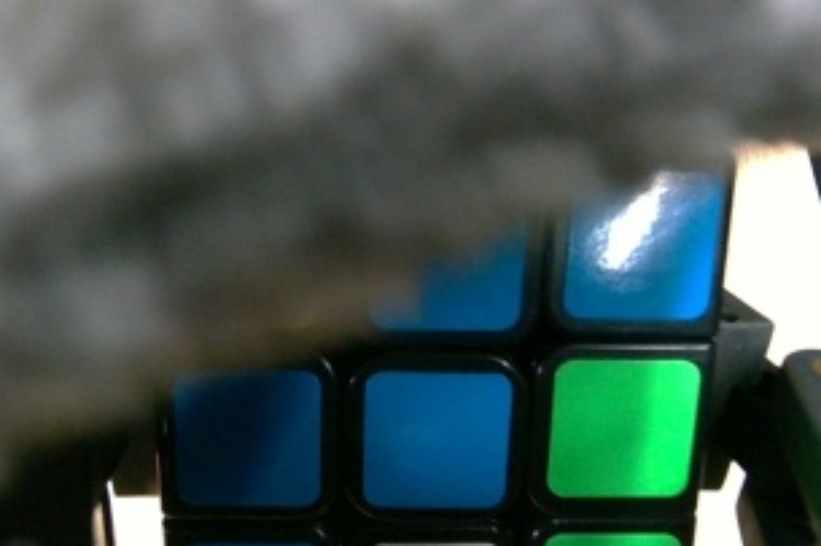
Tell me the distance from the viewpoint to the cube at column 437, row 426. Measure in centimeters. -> 6.8 centimeters.
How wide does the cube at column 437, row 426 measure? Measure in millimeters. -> 17 millimeters.
